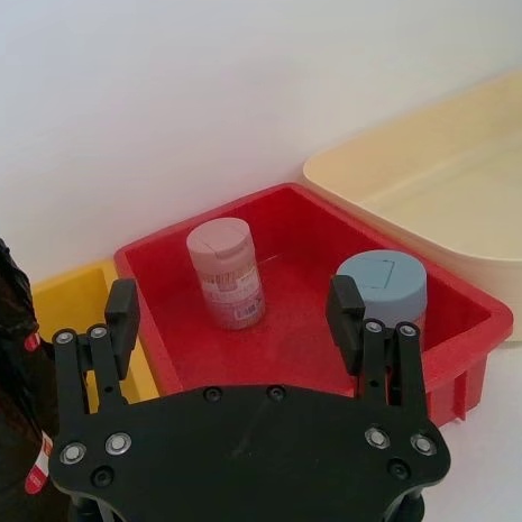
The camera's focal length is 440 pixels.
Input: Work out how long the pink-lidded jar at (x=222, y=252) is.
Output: 4 inches.
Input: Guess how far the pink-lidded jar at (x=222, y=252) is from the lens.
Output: 13 inches.
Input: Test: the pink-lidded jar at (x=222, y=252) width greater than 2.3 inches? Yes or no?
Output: No.
